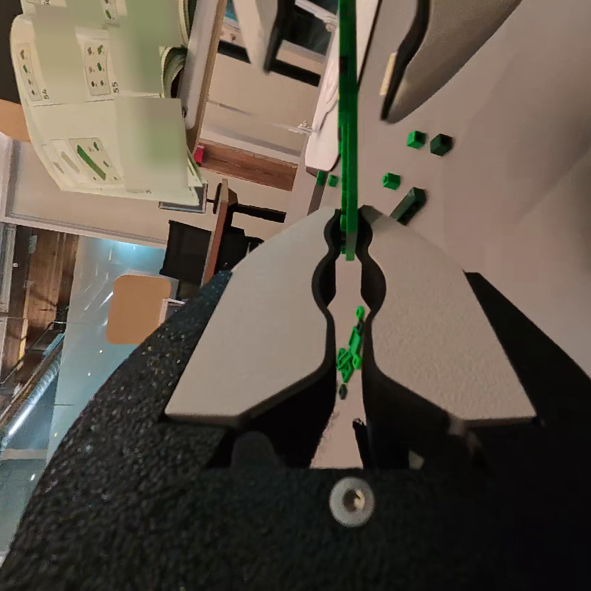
Pick the nearer of pixel (x=37, y=176) and the grey table at (x=557, y=127).
A) the grey table at (x=557, y=127)
B) pixel (x=37, y=176)
A) the grey table at (x=557, y=127)
what's the real distance the green plate at (x=348, y=98) to the grey table at (x=557, y=127)
A) 4.3 cm
B) 35.3 cm
C) 17.5 cm
D) 8.7 cm
D) 8.7 cm
I need to know: is the green plate at (x=348, y=98) nearer the camera than pixel (x=219, y=69) is?
A) Yes
B) No
A) Yes
